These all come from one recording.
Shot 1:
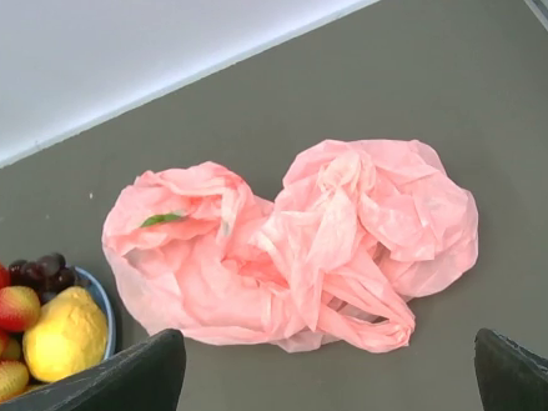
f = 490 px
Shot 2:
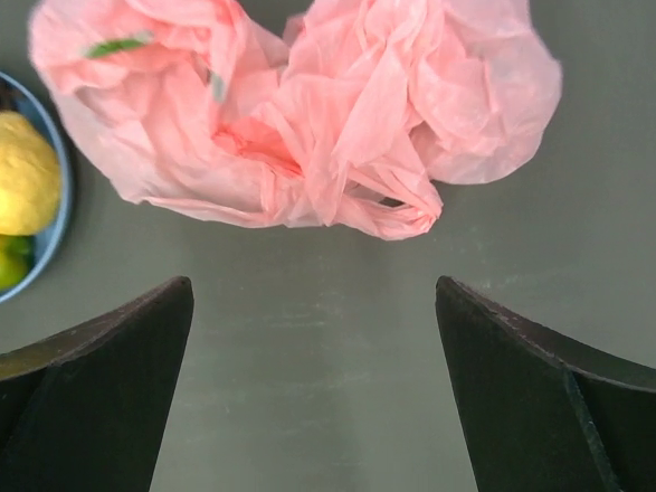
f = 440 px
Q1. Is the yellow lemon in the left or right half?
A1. left

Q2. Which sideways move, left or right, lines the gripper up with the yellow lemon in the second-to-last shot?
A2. left

